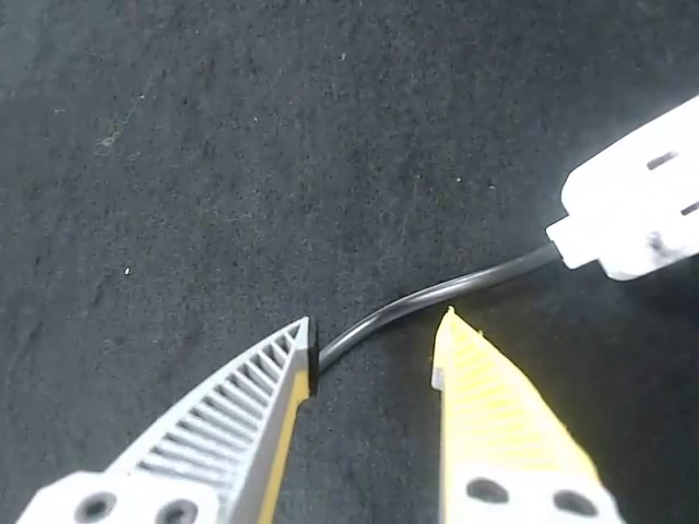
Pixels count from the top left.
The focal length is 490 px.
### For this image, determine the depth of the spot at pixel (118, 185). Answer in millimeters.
145 millimeters.

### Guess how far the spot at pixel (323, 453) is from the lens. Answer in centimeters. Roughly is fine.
That's 11 centimeters.

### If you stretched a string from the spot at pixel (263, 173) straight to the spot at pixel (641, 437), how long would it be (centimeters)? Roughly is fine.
That's roughly 10 centimeters.

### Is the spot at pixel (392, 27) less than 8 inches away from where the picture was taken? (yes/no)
Yes.

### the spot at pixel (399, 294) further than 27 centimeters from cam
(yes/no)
No.

